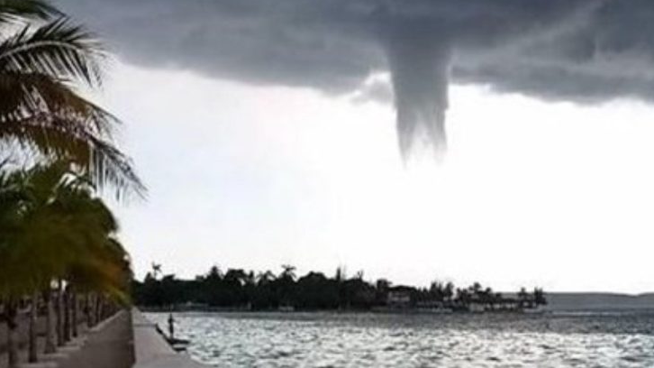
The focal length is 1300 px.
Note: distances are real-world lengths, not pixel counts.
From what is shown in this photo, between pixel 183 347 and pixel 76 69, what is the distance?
146ft

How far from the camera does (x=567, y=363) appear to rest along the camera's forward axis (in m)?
63.5

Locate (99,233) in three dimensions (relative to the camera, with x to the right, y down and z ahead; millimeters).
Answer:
(-5481, 1185, 31463)

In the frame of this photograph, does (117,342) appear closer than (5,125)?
No

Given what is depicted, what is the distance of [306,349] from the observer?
240ft

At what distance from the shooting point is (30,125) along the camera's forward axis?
13.2 meters

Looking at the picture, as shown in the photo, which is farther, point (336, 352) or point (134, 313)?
point (336, 352)

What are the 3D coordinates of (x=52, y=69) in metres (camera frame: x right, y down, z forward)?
(-2.75, -1.14, 13.11)

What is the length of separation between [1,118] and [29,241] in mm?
5049

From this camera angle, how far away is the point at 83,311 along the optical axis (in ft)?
226

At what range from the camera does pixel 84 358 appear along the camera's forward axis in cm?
3136

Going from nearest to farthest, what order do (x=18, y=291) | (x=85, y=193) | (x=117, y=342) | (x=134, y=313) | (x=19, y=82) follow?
(x=19, y=82) < (x=18, y=291) < (x=85, y=193) < (x=117, y=342) < (x=134, y=313)

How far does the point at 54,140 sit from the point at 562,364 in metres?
52.2

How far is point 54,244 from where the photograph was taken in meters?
19.4

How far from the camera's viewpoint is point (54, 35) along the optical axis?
42.8 feet

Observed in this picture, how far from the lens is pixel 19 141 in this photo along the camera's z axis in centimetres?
1331

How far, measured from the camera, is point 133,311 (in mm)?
66194

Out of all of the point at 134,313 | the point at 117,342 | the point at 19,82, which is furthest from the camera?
the point at 134,313

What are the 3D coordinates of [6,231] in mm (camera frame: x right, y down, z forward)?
(-4219, 624, 17230)

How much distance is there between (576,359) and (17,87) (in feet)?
194

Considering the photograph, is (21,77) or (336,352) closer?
(21,77)

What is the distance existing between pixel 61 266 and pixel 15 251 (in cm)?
464

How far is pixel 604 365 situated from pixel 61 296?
33050 mm
